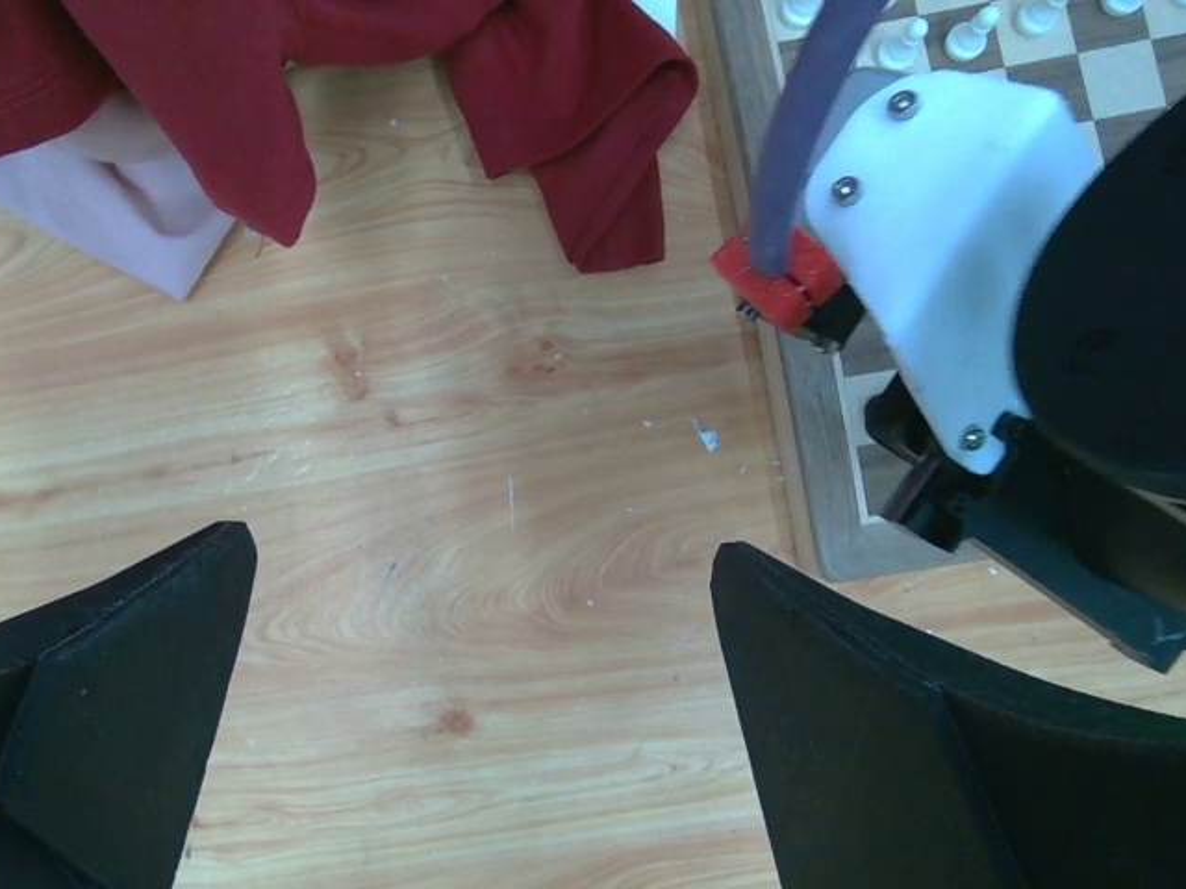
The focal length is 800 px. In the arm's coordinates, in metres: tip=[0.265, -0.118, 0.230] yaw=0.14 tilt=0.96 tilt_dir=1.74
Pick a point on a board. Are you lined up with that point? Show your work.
Board: pixel (1125, 63)
Where the gripper would land if lowered straight down: (503, 532)
Error right in the image ≈ 0.261 m
Error up in the image ≈ 0.204 m
Image right, in the arm's axes = (cos(yaw), sin(yaw)) = (cos(0.14), sin(0.14)) = (0.990, 0.140)
Image up, in the arm's axes = (-sin(yaw), cos(yaw)) = (-0.140, 0.990)
Move = error right · image right + error up · image up = 0.261 · (0.990, 0.140) + 0.204 · (-0.140, 0.990) = (0.230, 0.238) m
Goal = tip + move = (0.265, -0.118) + (0.230, 0.238) = (0.495, 0.120) m
Length of the move = √(0.230² + 0.238²) = 0.331 m
Lined up (within 0.02 m)? 0.331 ≥ 0.02, so no
